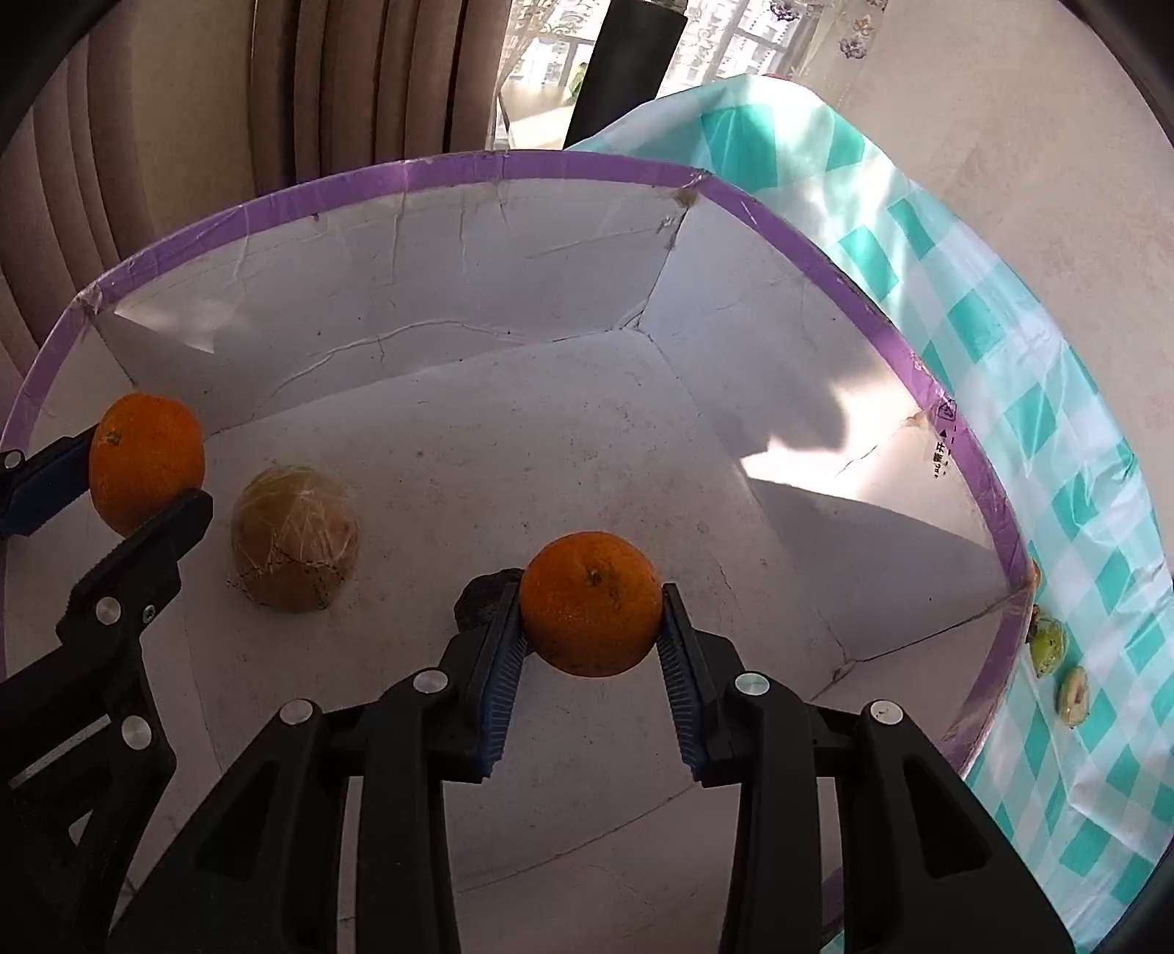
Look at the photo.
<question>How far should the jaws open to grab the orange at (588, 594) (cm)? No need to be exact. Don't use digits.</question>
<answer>three centimetres</answer>
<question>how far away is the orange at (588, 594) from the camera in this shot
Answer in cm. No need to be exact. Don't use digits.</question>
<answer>ten centimetres</answer>
